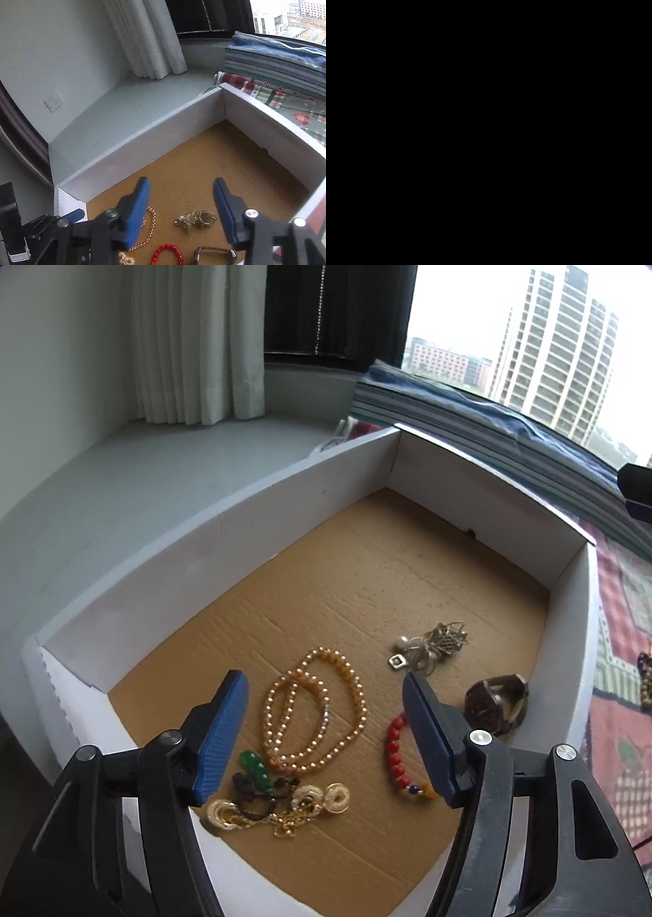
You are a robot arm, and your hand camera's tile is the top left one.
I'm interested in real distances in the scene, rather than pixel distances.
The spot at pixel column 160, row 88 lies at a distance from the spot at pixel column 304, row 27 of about 64.9 cm.
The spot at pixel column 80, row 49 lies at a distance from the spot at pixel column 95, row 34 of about 11.9 cm.
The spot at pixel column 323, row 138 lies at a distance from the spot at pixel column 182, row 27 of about 83.6 cm.
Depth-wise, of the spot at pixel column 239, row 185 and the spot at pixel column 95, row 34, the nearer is the spot at pixel column 239, row 185.
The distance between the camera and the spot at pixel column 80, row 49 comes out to 74.2 cm.
